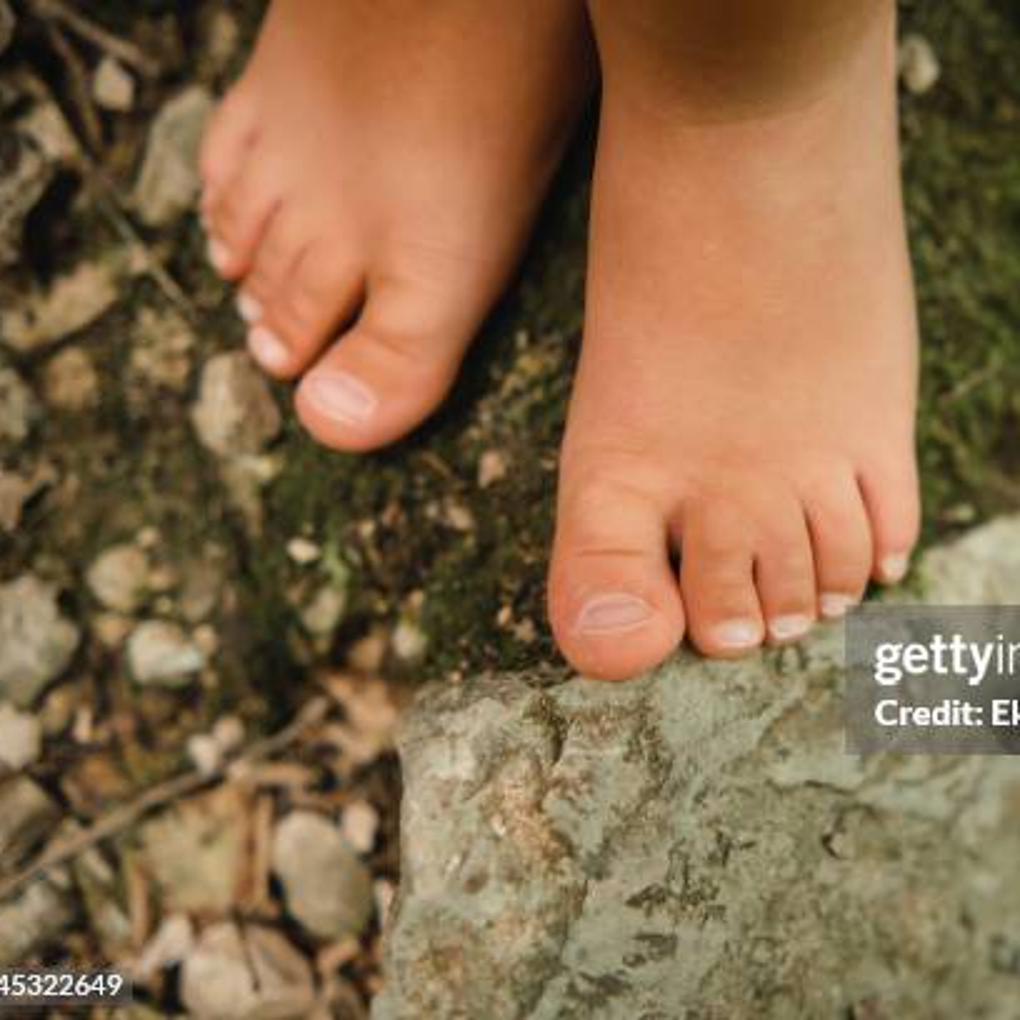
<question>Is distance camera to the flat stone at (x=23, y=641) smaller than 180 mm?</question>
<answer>No</answer>
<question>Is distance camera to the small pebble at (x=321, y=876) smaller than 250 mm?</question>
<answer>No</answer>
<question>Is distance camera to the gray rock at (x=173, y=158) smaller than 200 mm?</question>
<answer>No</answer>
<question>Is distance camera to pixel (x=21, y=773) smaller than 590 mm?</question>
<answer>Yes</answer>
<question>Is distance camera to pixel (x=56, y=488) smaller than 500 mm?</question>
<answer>Yes</answer>
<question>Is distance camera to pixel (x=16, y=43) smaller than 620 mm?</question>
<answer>Yes</answer>
